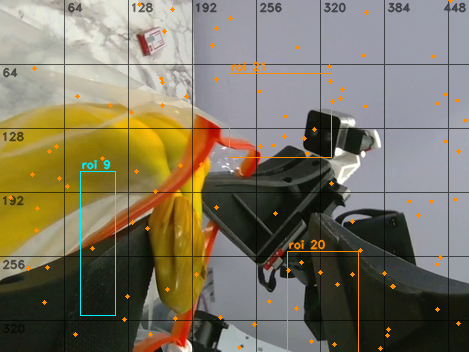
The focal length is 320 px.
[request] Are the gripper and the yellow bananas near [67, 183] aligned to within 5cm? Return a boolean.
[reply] false
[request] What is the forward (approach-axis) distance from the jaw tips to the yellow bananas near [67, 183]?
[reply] The remaining forward travel before the fingers are even with the yellow bananas near [67, 183] is 1.3cm.
